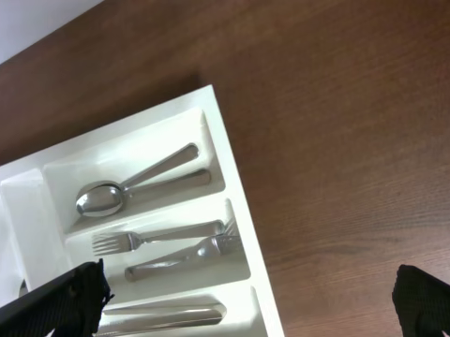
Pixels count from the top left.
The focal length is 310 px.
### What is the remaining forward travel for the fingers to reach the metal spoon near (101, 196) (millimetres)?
285 mm

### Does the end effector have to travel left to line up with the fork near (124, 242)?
yep

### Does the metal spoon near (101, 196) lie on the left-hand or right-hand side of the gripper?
left

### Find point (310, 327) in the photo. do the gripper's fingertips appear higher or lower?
higher

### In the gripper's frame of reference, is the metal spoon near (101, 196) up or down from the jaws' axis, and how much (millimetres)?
down: 135 mm

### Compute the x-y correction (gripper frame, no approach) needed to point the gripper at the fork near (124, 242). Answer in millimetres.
left: 173 mm, down: 199 mm

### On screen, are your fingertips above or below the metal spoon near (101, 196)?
below

